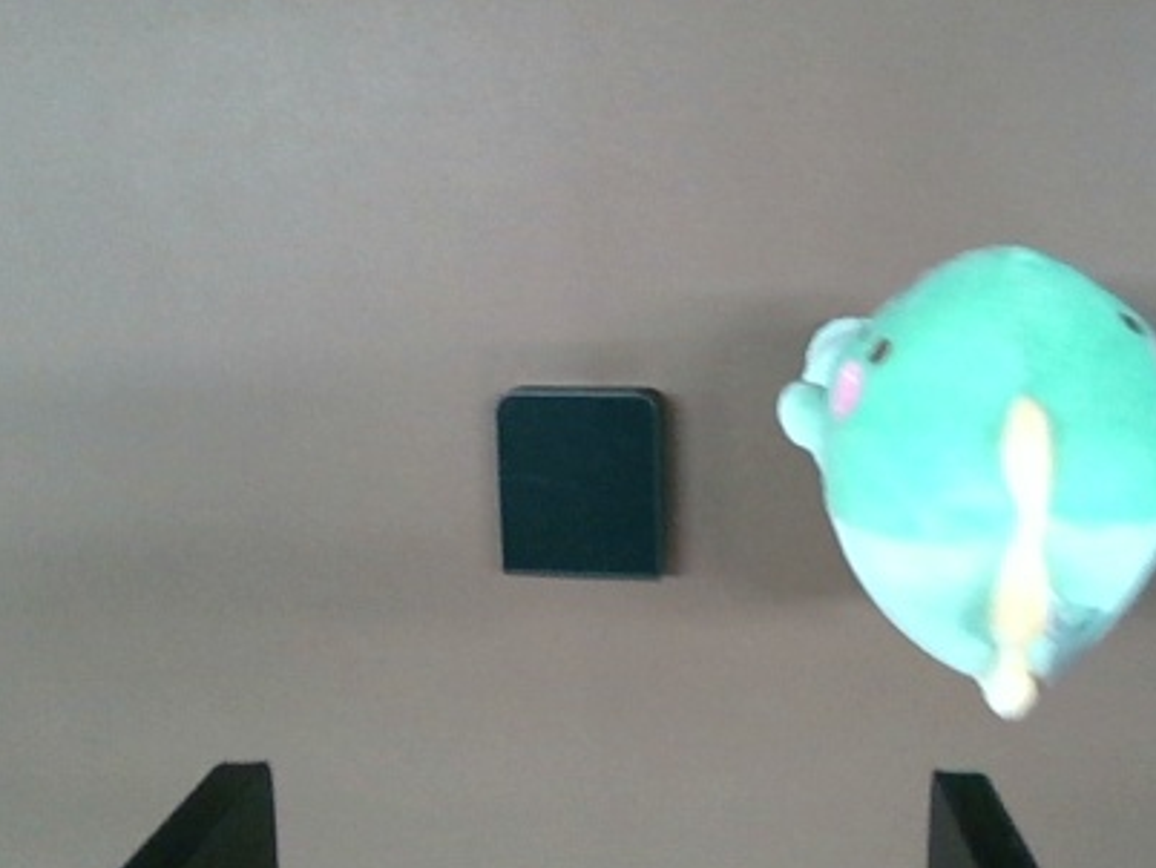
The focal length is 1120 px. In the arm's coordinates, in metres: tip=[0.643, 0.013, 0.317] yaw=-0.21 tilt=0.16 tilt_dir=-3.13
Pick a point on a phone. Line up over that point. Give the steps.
Phone: at (582, 484)
Where the gripper would land: (770, 417)
Offset right in the image ~ -0.082 m
Offset up in the image ~ -0.030 m
Image right, in the arm's axes = (cos(yaw), sin(yaw)) = (cos(-0.21), sin(-0.21)) = (0.978, -0.208)
Image up, in the arm's axes = (-sin(yaw), cos(yaw)) = (0.208, 0.978)
Move = offset right * image right + offset up * image up = -0.082 * (0.978, -0.208) + (-0.030) * (0.208, 0.978) = (-0.086, -0.012) m
Goal = tip + move = (0.643, 0.013) + (-0.086, -0.012) = (0.557, 0.001) m
Distance to move = sqrt((-0.086)**2 + (-0.012)**2) = 0.087 m
Lined up already (within 0.02 m)? 0.087 >= 0.02, so no
